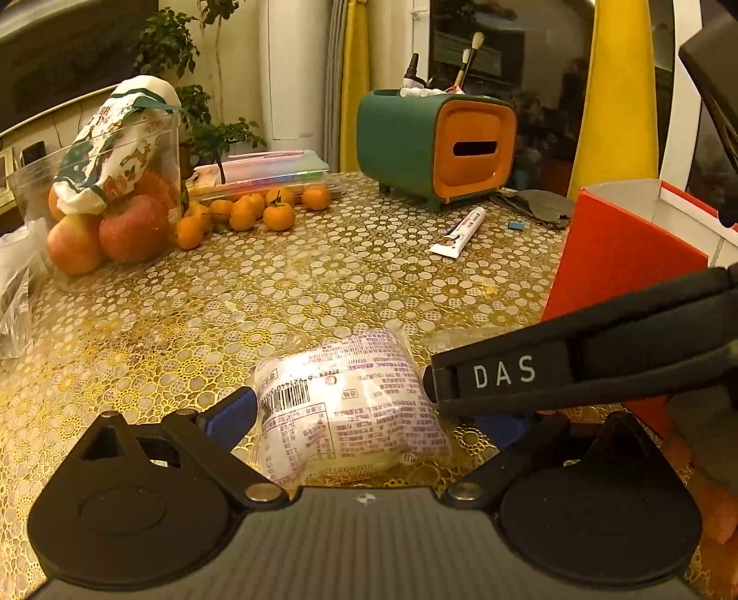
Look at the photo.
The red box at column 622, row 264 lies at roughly 15.3 centimetres from the camera.
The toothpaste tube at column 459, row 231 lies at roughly 34.4 centimetres from the camera.
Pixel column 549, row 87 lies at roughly 187.7 centimetres from the camera.
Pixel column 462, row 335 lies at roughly 23.0 centimetres from the camera.
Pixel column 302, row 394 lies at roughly 13.4 centimetres from the camera.
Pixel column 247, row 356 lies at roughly 21.4 centimetres from the camera.
